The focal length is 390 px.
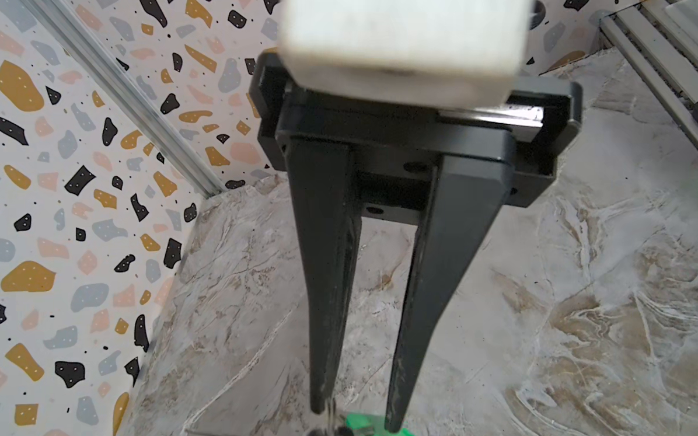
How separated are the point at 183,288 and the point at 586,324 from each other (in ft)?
1.85

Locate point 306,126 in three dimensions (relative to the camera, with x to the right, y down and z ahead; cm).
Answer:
(-1.3, -2.5, 11.8)

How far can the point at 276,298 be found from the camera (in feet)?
1.75

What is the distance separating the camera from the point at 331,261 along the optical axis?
11.7 centimetres

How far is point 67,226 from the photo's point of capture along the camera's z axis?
21.38 inches

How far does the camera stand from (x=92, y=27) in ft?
2.03

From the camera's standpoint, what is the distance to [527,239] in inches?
16.98

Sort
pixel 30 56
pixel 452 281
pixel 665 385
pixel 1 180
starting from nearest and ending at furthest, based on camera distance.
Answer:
pixel 452 281 → pixel 665 385 → pixel 1 180 → pixel 30 56

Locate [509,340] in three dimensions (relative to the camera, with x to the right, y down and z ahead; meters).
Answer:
(0.149, 0.109, 0.374)

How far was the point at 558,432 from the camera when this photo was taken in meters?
0.32

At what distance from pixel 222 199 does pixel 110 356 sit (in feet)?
1.05

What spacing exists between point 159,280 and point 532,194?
0.67 meters

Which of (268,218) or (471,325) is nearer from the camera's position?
(471,325)

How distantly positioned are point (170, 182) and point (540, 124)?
29.60 inches

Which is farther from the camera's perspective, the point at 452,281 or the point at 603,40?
the point at 603,40

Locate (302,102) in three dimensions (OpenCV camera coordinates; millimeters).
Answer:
(-15, -33, 121)

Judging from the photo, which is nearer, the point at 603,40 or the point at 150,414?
the point at 150,414

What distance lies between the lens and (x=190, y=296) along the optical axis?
61.4cm

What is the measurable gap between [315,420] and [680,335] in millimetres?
327

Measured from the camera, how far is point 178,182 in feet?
2.51

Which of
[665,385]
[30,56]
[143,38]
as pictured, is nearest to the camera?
[665,385]

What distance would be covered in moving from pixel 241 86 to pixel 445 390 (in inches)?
21.98

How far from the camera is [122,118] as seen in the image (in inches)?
26.75
